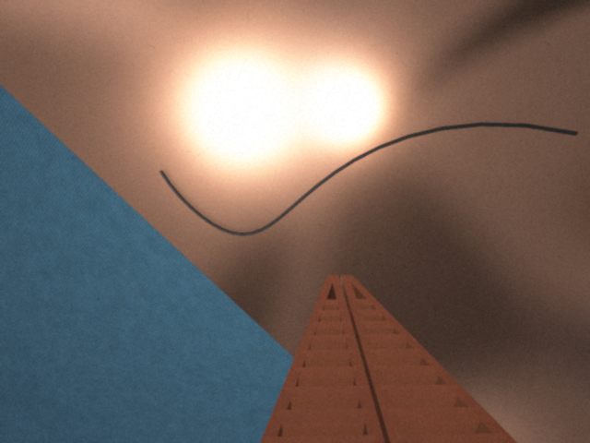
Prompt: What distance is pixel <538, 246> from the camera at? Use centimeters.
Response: ~29.5 cm

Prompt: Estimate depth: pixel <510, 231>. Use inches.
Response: ~11.6 in

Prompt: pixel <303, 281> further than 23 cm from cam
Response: yes

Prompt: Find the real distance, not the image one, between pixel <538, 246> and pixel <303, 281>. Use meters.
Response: ~0.223 m

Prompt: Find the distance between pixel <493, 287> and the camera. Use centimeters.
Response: ~31.6 cm

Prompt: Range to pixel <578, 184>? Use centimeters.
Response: ~27.0 cm

